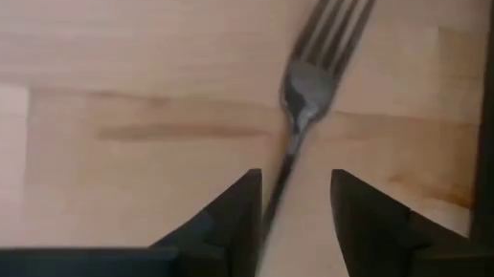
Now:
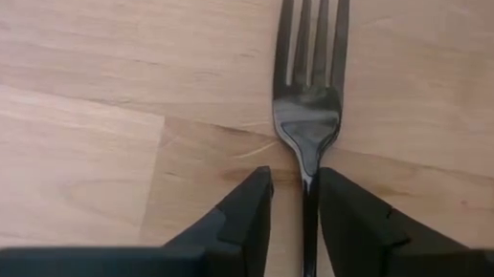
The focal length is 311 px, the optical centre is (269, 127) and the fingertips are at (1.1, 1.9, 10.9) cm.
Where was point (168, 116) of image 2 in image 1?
[34, 87]
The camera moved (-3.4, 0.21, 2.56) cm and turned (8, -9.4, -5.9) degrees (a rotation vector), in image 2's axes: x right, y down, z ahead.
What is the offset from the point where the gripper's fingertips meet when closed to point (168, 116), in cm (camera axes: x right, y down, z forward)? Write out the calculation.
Same point in image 1: (34, 87)
Lens distortion: small
Without the rotation = (34, 87) rotated by (-8, 9.4, 5.9) degrees = (111, 114)
Parallax in x = 111 - 168 = -57 px
Pixels from centre = 111 - 269 = -158 px
Depth = (focal length * move right - pixels from centre * move ahead) / parallax = (311 * (-3.4) - (-158) * 2.56) / (-57) = (-1057.4 - (-404.48)) / (-57) = -652.92 / (-57) = 11.5 cm
Right of the camera = (x - centre x) * depth / focal length = (168 - 269) * 11.5 / 311 = -3.7 cm
Down from the camera = (y - centre y) * depth / focal length = (116 - 127) * 11.5 / 311 = -0.4 cm
Offset = (right, down, depth) - fingertips = (-3.7, -0.4, 11.5) - (1.1, 1.9, 10.9) = (-4.8, -2.3, 0.6) cm
Is that point where the fingertips would close? no
